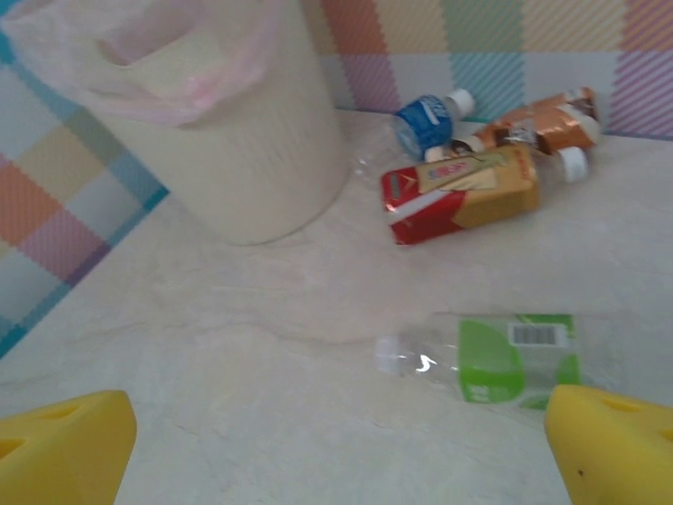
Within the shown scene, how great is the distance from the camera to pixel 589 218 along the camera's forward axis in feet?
1.226

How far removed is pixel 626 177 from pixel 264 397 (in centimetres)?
39.6

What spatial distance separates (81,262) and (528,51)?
69.8 centimetres

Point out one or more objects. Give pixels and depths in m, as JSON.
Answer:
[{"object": "bin", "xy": [222, 117], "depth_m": 0.370}, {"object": "green-label bottle", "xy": [494, 359], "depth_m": 0.270}]

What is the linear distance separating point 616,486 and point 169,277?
1.765 feet

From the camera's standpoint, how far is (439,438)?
305 millimetres

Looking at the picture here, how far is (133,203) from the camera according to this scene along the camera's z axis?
2.312ft

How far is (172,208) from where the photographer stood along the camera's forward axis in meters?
0.645

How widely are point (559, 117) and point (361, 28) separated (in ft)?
0.931

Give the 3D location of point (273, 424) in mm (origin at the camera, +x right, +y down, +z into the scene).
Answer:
(-50, 149, 359)

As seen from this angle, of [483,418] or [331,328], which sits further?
[331,328]

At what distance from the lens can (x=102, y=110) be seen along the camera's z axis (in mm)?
359

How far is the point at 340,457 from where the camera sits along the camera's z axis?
1.055 feet

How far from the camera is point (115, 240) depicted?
69.9 centimetres

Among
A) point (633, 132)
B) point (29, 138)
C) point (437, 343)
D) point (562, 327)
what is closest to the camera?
point (562, 327)

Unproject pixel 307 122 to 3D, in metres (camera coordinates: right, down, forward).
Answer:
(-0.025, -0.139, 0.436)

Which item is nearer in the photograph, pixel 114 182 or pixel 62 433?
pixel 62 433

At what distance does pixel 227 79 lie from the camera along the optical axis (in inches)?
13.45
